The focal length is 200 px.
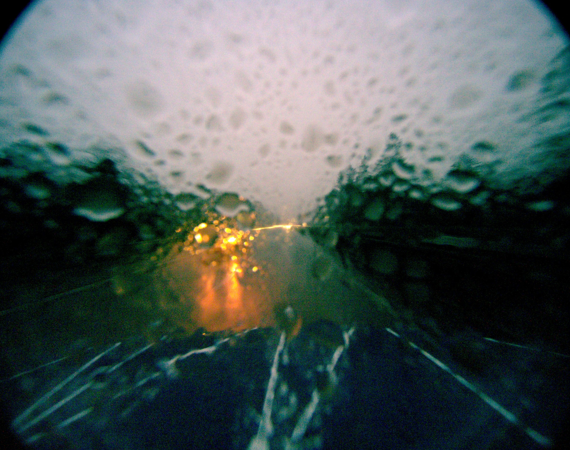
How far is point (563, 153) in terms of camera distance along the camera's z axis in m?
21.0

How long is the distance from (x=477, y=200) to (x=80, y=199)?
56581mm

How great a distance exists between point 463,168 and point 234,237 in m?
79.9

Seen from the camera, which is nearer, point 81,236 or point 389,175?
point 81,236

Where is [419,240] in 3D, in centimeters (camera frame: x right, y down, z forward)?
(407, 40, 609)

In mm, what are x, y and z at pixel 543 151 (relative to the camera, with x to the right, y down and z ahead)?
(29631, -8675, 23066)

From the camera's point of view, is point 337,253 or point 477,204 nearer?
point 337,253

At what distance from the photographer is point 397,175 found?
5454cm

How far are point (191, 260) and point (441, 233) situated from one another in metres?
28.3

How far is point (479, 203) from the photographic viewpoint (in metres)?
29.7

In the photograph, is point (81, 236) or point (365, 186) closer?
point (81, 236)

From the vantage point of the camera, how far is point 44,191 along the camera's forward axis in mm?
26709

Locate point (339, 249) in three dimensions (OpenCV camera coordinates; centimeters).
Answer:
(293, 125, 1105)

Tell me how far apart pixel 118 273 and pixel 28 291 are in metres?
2.26

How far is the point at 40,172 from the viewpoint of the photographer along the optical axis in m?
25.0

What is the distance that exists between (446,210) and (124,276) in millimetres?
46728

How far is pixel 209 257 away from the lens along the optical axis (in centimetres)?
1107

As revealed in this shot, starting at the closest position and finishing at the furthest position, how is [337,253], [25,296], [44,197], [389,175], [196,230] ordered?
[25,296] < [337,253] < [44,197] < [389,175] < [196,230]

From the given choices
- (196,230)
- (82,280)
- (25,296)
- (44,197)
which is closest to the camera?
(25,296)

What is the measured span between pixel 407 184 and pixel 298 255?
52.9 metres

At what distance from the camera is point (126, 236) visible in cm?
3172

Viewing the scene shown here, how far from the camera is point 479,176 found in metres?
29.8

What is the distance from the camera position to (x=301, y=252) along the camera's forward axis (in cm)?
1187
